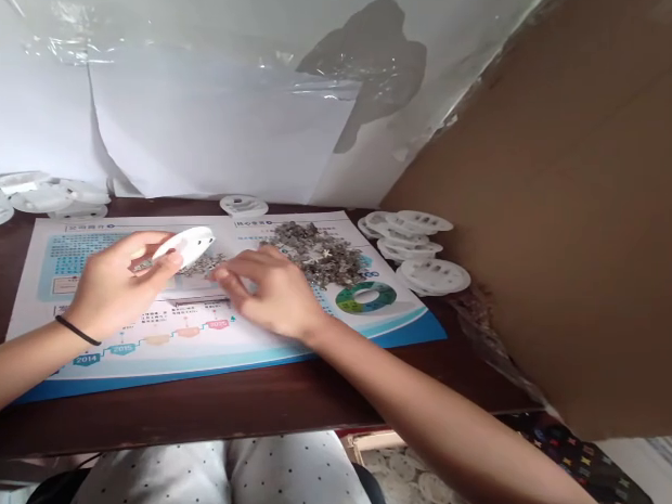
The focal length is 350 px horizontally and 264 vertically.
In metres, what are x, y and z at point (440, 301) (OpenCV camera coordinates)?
(0.119, 0.080, 0.452)

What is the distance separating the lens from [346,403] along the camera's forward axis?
304 mm

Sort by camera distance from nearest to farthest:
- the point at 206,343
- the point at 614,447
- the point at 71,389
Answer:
the point at 71,389 < the point at 206,343 < the point at 614,447

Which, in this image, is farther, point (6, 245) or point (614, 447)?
point (614, 447)

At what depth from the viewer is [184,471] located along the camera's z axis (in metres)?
0.337

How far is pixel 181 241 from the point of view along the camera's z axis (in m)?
0.274

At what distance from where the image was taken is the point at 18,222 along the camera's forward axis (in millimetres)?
344

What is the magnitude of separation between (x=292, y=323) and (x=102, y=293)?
15.4 centimetres

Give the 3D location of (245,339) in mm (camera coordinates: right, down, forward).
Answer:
(-86, 111, 314)

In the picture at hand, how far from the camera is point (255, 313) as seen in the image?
0.279 meters

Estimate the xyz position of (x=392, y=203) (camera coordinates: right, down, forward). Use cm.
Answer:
(8.1, -9.7, 58.9)

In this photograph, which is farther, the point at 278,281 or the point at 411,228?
the point at 411,228

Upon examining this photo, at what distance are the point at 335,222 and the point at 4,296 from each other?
419mm

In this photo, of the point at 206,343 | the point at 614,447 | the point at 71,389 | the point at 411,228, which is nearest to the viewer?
the point at 71,389

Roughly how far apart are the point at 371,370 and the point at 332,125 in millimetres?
376

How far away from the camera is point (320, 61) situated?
0.392 metres

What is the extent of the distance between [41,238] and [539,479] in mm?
514

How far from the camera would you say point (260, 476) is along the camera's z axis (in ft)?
1.246

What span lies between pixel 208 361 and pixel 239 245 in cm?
20.4

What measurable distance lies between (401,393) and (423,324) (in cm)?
14.8

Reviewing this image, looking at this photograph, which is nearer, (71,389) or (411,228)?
(71,389)

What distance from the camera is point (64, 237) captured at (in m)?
0.339

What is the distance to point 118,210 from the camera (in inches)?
16.73
